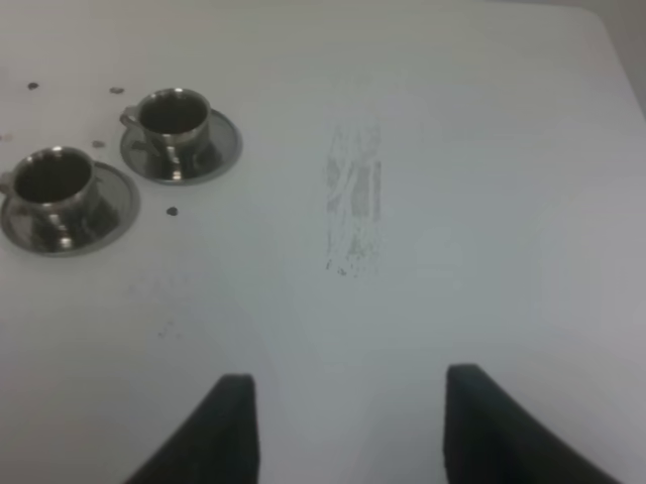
Give the depth of the spot at pixel (536, 166) relative to the camera.
Answer:
Around 0.513 m.
0.3 m — is the spot at pixel (523, 17) closer than that to the camera?
Answer:
No.
What's the depth to the spot at pixel (545, 238)?
Answer:
Around 0.463 m.
